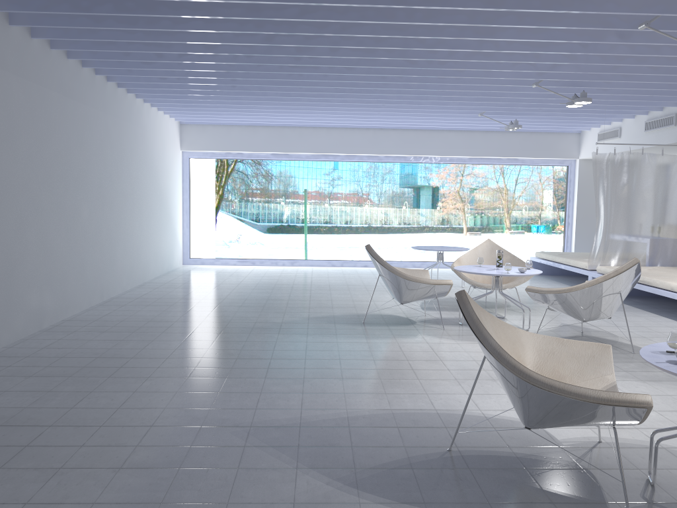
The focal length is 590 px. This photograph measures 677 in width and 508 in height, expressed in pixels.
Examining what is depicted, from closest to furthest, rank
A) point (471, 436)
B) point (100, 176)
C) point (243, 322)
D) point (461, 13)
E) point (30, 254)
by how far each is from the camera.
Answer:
1. point (471, 436)
2. point (461, 13)
3. point (30, 254)
4. point (243, 322)
5. point (100, 176)

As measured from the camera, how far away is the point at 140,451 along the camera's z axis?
8.75 feet

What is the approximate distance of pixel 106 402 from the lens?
130 inches

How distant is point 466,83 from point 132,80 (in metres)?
3.71

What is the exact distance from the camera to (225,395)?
3.45 meters

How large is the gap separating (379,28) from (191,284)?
4.66 meters

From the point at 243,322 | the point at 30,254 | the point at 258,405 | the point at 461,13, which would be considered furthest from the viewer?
the point at 243,322

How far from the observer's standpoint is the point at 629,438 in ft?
9.56

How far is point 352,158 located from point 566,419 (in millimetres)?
8452

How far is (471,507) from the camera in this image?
2.23 metres

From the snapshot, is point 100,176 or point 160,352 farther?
point 100,176

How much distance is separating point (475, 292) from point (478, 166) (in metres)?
5.08

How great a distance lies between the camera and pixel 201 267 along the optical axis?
10077mm

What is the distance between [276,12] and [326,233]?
8.03m

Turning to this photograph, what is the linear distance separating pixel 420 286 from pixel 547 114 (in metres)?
4.62

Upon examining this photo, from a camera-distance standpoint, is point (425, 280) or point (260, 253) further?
point (260, 253)

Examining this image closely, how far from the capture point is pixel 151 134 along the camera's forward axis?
837 centimetres

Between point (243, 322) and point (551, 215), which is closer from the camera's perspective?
point (243, 322)

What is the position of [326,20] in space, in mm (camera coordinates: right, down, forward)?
(-83, -1686, 4231)

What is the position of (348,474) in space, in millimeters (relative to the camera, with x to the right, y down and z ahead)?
(43, 931, 2475)

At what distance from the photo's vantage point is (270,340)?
4857 mm

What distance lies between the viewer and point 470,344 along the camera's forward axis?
15.8ft

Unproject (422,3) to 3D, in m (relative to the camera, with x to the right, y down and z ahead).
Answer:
(0.56, -1.67, 3.90)
